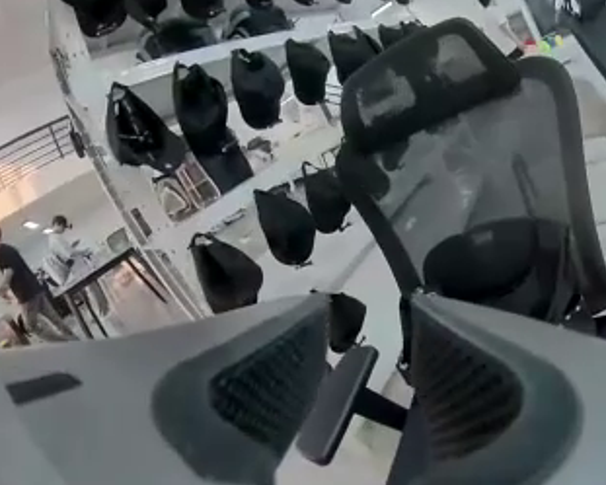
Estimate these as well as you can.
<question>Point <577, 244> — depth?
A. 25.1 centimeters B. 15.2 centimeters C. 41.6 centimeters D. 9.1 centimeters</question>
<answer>C</answer>
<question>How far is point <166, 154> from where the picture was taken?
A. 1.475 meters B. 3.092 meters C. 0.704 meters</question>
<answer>C</answer>
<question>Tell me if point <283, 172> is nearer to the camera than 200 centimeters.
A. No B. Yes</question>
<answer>B</answer>
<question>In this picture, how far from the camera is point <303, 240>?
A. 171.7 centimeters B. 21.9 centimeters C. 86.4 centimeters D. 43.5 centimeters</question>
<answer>C</answer>
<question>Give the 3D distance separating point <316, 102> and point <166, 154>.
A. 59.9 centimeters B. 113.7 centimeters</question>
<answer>A</answer>
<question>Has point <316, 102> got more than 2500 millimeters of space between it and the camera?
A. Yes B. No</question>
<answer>B</answer>
